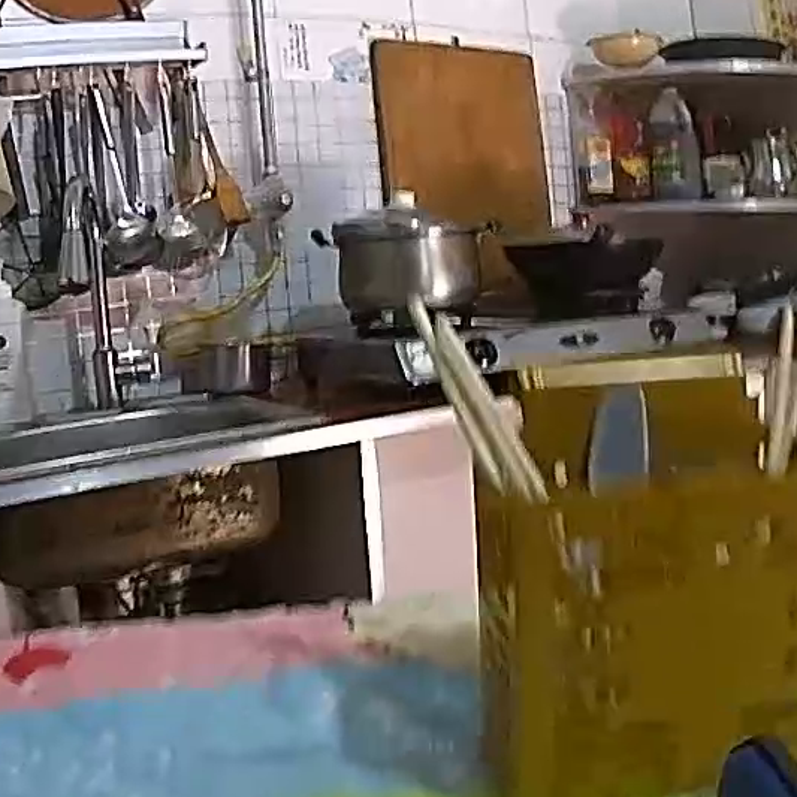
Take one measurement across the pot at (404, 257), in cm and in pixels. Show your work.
Real size ≈ 23.4 cm
Edge pixels: (339, 265), (479, 254)
Size in the image = √((479 − 339)² + (265 − 254)²) = 140 px
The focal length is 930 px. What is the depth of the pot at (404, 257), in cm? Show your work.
Distance = focal length × real size ÷ size in the image = 930 × 23.4 ÷ 140 = 155.4 cm
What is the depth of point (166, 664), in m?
0.484
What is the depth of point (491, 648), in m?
0.367
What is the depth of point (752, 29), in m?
2.047
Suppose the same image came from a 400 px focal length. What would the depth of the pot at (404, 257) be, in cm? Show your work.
Distance = focal length × real size ÷ size in the image = 400 × 23.4 ÷ 140 = 66.9 cm
